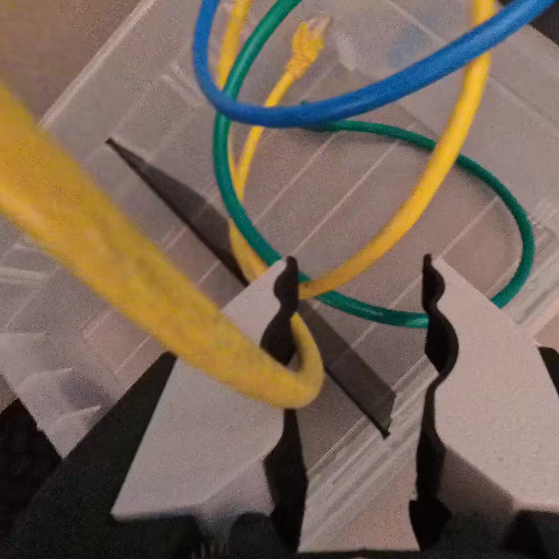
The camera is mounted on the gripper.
(1) how far away is the spot at pixel [42, 384] from the camera in this shot
Measure in cm. Roughly is fine. Digits only.
Solution: 27
(2) Give the depth of the spot at pixel [543, 442] relative to the camera. Measure in cm. Roughly is fine. Digits only.
Solution: 6
(3) Which has the larger distance to the camera, the spot at pixel [409, 118] or the spot at pixel [168, 2]?
Solution: spot at pixel [409, 118]
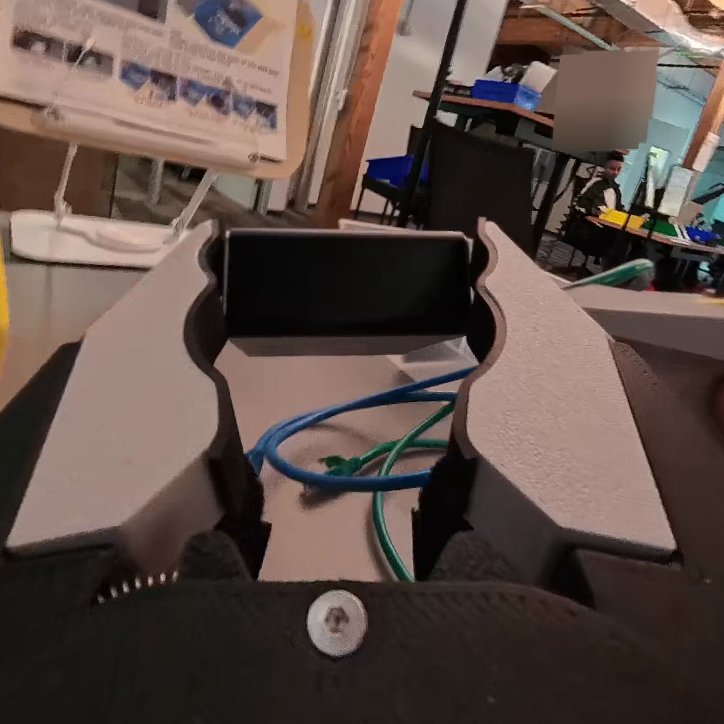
(4) how far away is the spot at pixel [480, 546] from the camera in this shot
Measure in cm. Roughly is fine. Digits only.
Solution: 7
(5) Give the depth of the spot at pixel [49, 421] relative to the camera. Measure in cm. Roughly is fine. Digits only.
Solution: 8
(6) Which has the larger distance to the camera, the spot at pixel [241, 249] or the spot at pixel [413, 659]?
Solution: spot at pixel [241, 249]
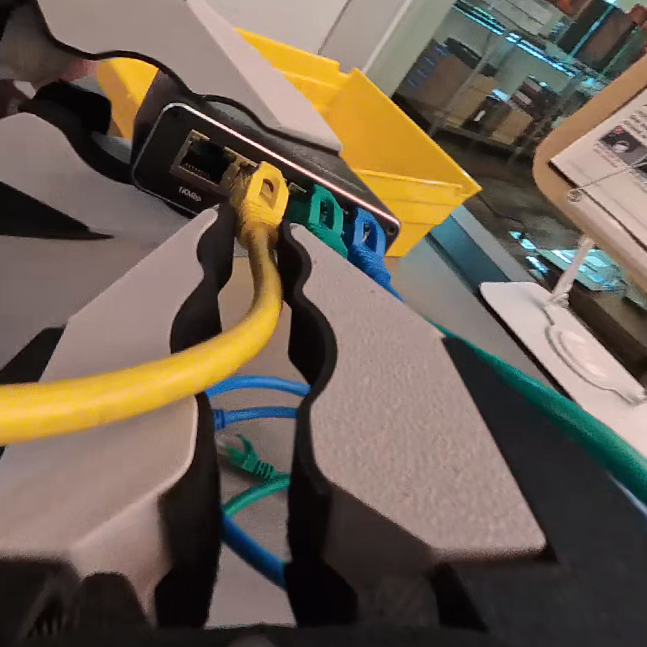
(7) how far away is the spot at pixel [552, 91] from the camera in this shot
Measure in cm. Roughly is fine. Digits only.
Solution: 447
(8) Give the depth of the spot at pixel [399, 72] relative to the camera. Measure in cm. Roughly is fine. Digits only.
Solution: 370
(9) Which has the larger distance to the camera, the spot at pixel [389, 447] or the spot at pixel [529, 310]?
Solution: spot at pixel [529, 310]
